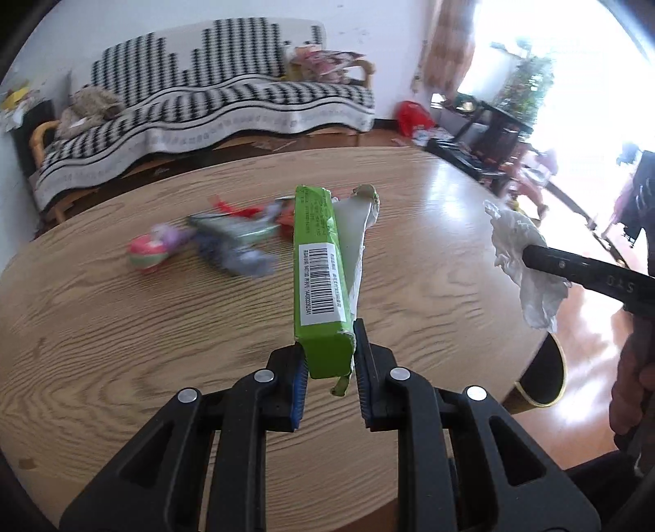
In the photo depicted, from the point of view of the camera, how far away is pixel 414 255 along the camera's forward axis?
31.4 cm

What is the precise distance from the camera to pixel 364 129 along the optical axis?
45.67 inches

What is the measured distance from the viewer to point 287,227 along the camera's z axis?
0.961 feet

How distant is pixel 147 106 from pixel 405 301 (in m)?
1.23

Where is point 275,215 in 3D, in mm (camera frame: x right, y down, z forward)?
(-67, -63, 307)

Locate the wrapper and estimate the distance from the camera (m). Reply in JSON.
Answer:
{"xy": [321, 270], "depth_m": 0.102}

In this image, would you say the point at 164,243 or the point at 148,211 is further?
the point at 148,211

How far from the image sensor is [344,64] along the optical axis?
1.01 m

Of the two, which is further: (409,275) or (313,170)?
(313,170)

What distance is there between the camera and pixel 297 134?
3.292ft

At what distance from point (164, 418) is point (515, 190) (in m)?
1.98

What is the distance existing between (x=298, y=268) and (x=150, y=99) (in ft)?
4.90

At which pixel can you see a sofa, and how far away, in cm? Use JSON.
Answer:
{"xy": [205, 111], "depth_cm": 75.4}

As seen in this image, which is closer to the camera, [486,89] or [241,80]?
[241,80]

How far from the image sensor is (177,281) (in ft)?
0.80

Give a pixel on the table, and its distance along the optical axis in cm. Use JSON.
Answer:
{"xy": [123, 327], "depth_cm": 19.3}

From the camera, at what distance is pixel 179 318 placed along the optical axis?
215 millimetres

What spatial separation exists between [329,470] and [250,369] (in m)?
0.11

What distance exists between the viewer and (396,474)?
0.14 metres

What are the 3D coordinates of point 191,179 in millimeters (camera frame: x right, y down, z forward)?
(-246, -155, 383)

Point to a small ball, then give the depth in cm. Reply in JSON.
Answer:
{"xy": [147, 256], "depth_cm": 21.8}
